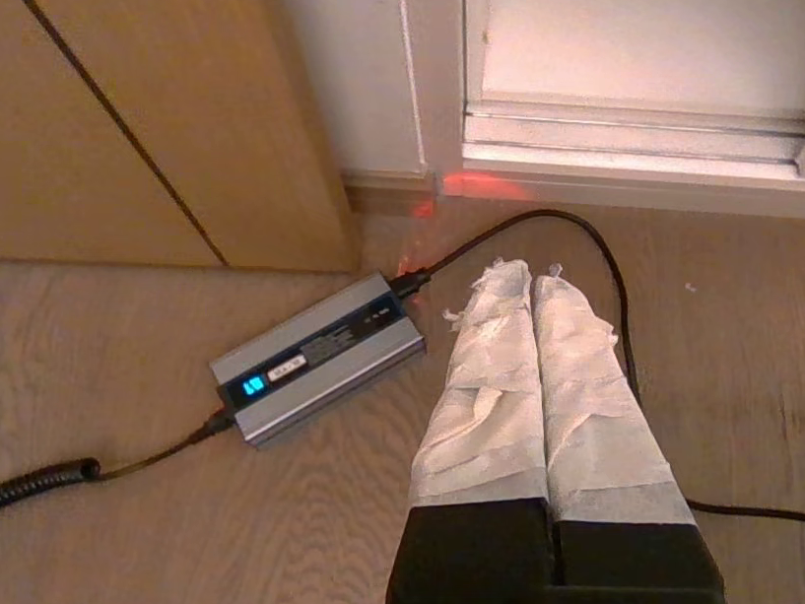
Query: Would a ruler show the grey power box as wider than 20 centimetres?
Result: no
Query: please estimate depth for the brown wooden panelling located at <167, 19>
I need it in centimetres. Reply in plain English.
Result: Estimated at 43.6 centimetres.
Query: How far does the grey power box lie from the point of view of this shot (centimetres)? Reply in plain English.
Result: Roughly 71.4 centimetres from the viewpoint.
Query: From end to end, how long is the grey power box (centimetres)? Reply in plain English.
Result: 21.4 centimetres end to end.
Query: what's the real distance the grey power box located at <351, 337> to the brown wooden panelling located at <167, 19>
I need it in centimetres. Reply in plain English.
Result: 36.6 centimetres or so.
